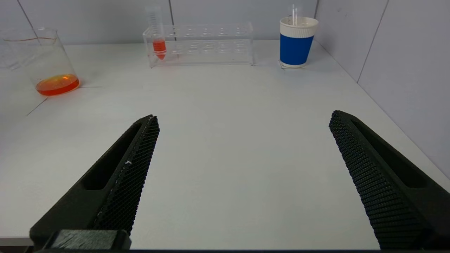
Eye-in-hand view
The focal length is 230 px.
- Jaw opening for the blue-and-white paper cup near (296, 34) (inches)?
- about 2.5 inches
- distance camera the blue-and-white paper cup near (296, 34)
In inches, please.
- about 17.7 inches
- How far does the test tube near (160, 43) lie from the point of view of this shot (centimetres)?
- about 50.6 centimetres
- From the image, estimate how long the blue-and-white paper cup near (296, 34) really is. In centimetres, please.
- about 10.3 centimetres
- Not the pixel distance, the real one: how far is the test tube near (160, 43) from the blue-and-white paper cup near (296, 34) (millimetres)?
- about 290 millimetres
